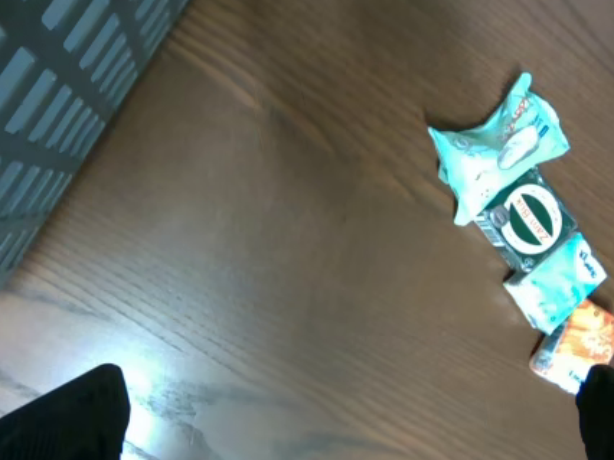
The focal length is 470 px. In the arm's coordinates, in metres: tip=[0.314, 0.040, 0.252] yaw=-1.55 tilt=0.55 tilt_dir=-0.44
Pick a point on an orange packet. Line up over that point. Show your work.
Orange packet: at (581, 343)
Spot straight below the gripper: (254, 283)
Gap right in the picture ≈ 0.262 m
Gap up in the picture ≈ -0.050 m
Picture right, in the arm's axes = (cos(yaw), sin(yaw)) = (cos(-1.55), sin(-1.55)) = (0.021, -1.000)
Picture up, in the arm's axes = (-sin(yaw), cos(yaw)) = (1.000, 0.021)
Move = gap right × picture right + gap up × picture up = 0.262 × (0.021, -1.000) + (-0.050) × (1.000, 0.021) = (-0.044, -0.263) m
New position = tip + move = (0.314, 0.040) + (-0.044, -0.263) = (0.270, -0.223) m
Length of the move = √((-0.044)² + (-0.263)²) = 0.267 m
Lined up to begin with (within 0.02 m)? 0.267 ≥ 0.02, so no
